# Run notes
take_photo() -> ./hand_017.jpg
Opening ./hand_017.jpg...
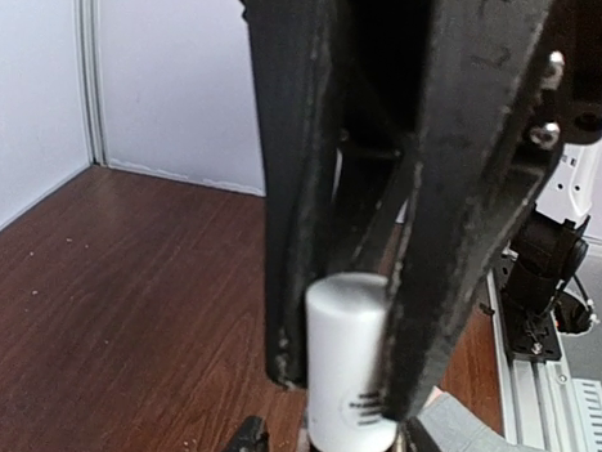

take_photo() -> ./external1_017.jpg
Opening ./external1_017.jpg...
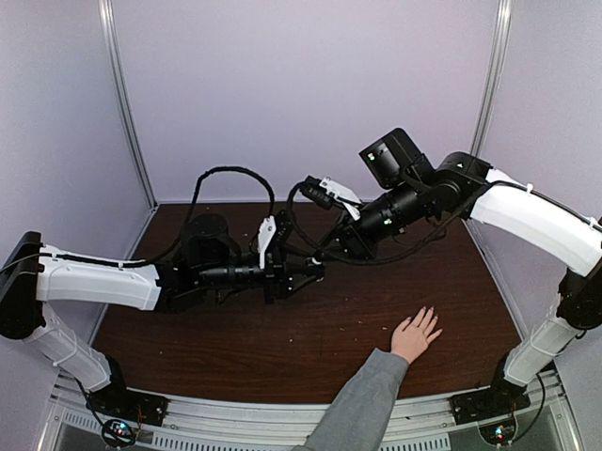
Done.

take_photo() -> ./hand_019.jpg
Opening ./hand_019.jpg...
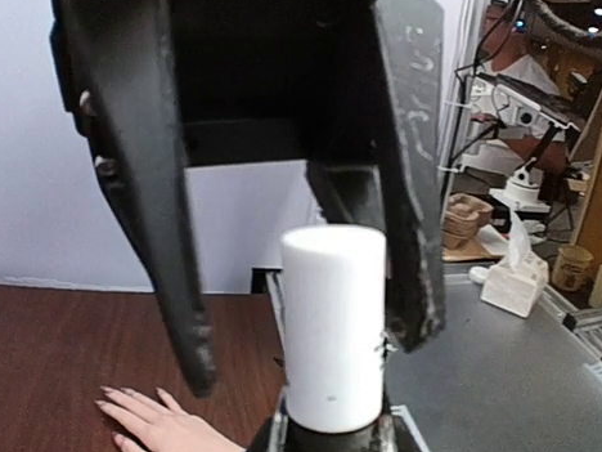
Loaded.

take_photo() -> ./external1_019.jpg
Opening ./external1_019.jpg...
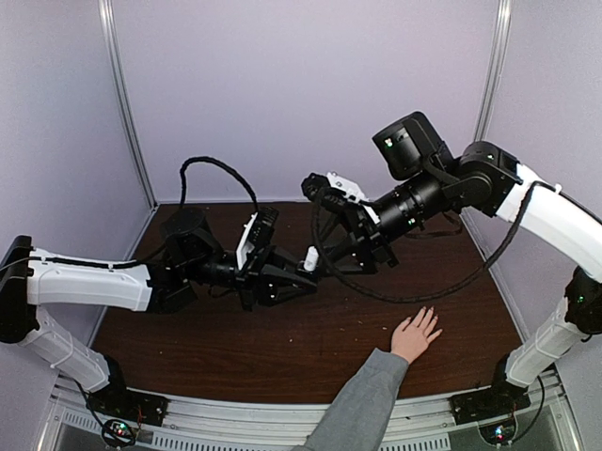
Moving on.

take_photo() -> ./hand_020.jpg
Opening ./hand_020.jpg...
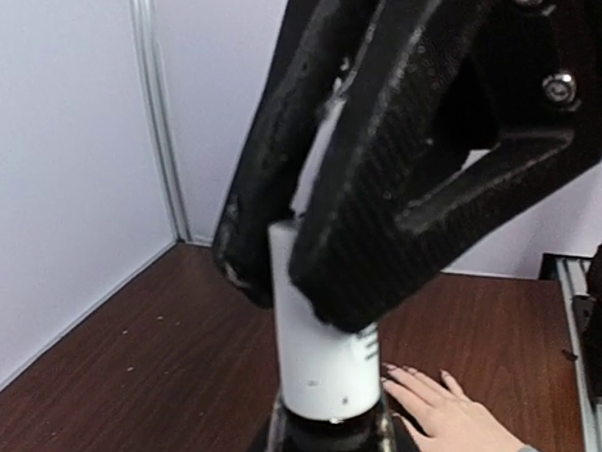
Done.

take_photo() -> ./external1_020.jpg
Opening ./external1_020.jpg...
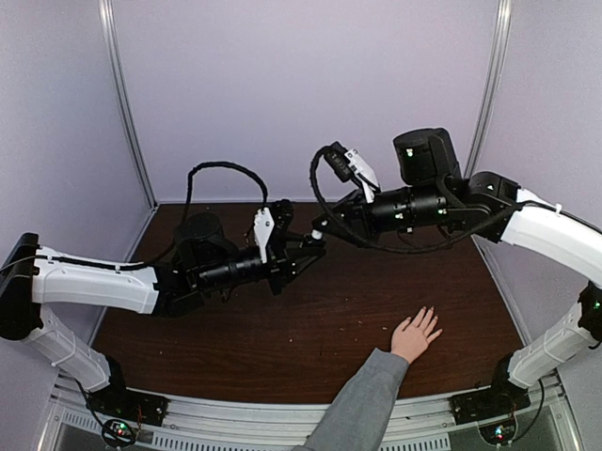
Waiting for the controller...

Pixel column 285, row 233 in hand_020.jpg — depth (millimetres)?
about 61 mm
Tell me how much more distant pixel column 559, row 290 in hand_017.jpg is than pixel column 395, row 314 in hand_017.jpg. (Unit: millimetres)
about 391 mm
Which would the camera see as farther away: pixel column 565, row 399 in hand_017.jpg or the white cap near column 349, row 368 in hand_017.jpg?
pixel column 565, row 399 in hand_017.jpg
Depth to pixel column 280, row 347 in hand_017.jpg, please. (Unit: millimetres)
about 71 mm
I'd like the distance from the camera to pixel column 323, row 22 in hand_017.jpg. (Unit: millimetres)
about 66 mm
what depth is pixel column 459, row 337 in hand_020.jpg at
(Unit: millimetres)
about 513 mm
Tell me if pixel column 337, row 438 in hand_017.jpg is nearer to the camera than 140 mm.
yes
